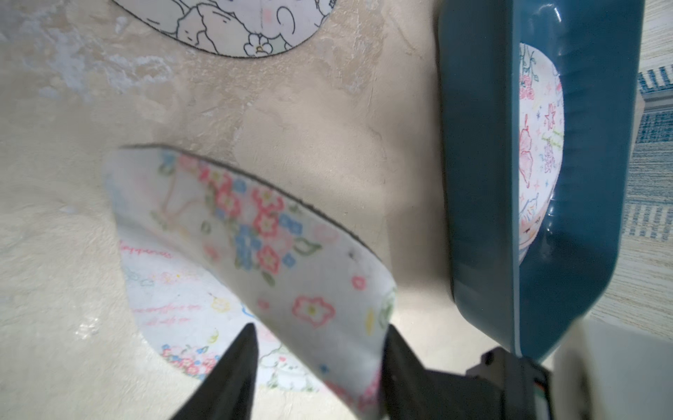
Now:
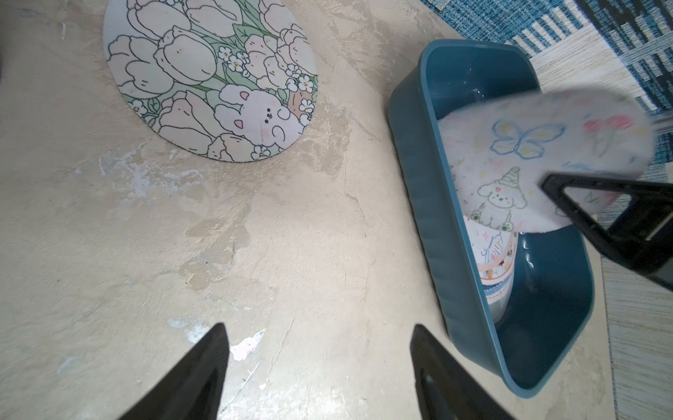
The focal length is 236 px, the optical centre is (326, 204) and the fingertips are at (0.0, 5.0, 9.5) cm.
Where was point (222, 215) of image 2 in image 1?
[200, 132]
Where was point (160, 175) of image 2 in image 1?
[102, 57]
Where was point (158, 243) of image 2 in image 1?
[107, 161]
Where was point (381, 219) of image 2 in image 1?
[406, 164]
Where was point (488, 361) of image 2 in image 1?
[498, 330]
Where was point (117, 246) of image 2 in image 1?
[42, 158]
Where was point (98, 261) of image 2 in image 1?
[14, 177]
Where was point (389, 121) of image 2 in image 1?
[438, 31]
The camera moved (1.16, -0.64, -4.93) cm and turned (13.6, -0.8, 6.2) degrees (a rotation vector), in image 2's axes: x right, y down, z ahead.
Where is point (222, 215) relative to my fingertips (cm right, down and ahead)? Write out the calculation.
In image 1: (200, 132)
Lens distortion: small
Corrected for the turn = (200, 132) rotated by (-13.6, 0.8, -6.2) degrees = (205, 203)
Parallax in x = 205 - 222 = -17 px
Pixels from centre = 205 - 326 = -121 px
Depth = (focal length * move right - pixels from centre * move ahead) / parallax = (236 * 1.16 - (-121) * (-4.93)) / (-17) = (273.76 - 596.53) / (-17) = -322.77 / (-17) = 19.0 cm
Right of the camera = (x - centre x) * depth / focal length = (222 - 326) * 19.0 / 236 = -8.4 cm
Down from the camera = (y - centre y) * depth / focal length = (215 - 204) * 19.0 / 236 = 0.9 cm
From the fingertips = (right, down, depth) - fingertips = (-8.4, 0.9, 19.0) - (0.0, 5.0, 9.5) = (-8.4, -4.1, 9.5) cm
Between the fingers? no
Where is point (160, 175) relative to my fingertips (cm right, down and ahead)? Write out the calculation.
In image 1: (102, 57)
Lens distortion: small
Corrected for the turn = (102, 57) rotated by (-13.6, 0.8, -6.2) degrees = (119, 148)
Parallax in x = 119 - 160 = -41 px
Pixels from centre = 119 - 326 = -207 px
Depth = (focal length * move right - pixels from centre * move ahead) / parallax = (236 * 1.16 - (-207) * (-4.93)) / (-41) = (273.76 - 1020.51) / (-41) = -746.75 / (-41) = 18.2 cm
Right of the camera = (x - centre x) * depth / focal length = (160 - 326) * 18.2 / 236 = -12.8 cm
Down from the camera = (y - centre y) * depth / focal length = (175 - 204) * 18.2 / 236 = -2.2 cm
From the fingertips = (right, down, depth) - fingertips = (-12.8, -2.2, 18.2) - (0.0, 5.0, 9.5) = (-12.8, -7.2, 8.7) cm
Between the fingers? no
